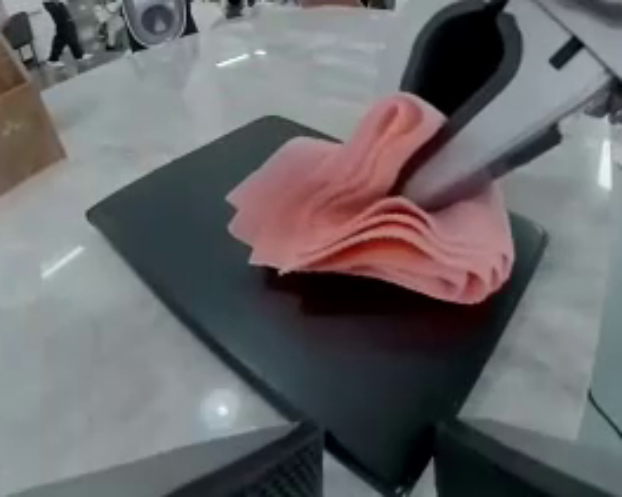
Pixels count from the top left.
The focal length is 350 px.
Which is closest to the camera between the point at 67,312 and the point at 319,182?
The point at 319,182
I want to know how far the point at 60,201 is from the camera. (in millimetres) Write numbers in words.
Two hundred forty-three millimetres
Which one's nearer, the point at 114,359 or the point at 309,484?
The point at 309,484
